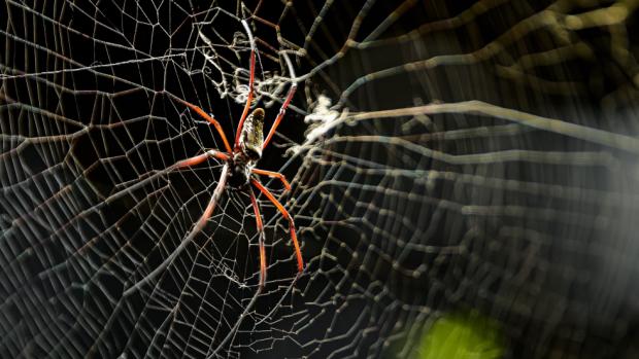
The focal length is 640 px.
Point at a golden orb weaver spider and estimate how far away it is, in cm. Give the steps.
Pixel: (238, 169)
Endpoints: (246, 23), (259, 290)
Size in pixels = sqrt((259 - 246)^2 + (290 - 23)^2) = 267 px
True size ≈ 9.5 cm
Depth = focal length * true size / size in pixels = 640 * 9.5 / 267 = 22.8 cm
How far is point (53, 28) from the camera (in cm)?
20.0
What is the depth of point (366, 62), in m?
0.264
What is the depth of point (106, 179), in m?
0.244
